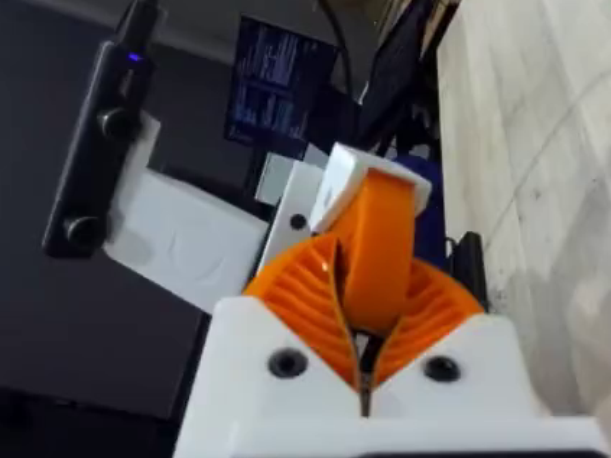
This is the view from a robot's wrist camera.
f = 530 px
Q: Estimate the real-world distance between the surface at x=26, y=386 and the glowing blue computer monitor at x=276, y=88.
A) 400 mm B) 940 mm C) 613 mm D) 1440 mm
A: D) 1440 mm
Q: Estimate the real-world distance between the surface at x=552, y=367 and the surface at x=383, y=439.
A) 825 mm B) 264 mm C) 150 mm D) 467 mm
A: B) 264 mm
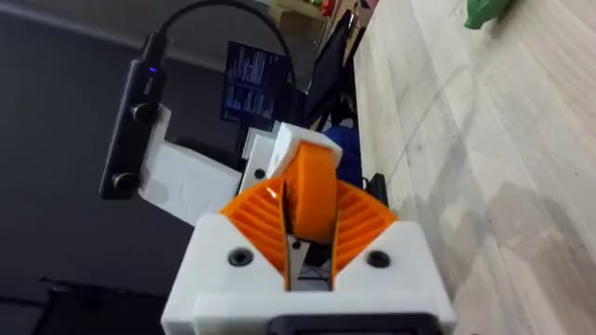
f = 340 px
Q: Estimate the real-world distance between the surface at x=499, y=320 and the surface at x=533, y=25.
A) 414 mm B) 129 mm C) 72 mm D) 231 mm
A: D) 231 mm
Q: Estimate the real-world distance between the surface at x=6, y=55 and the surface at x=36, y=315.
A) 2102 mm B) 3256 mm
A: A) 2102 mm
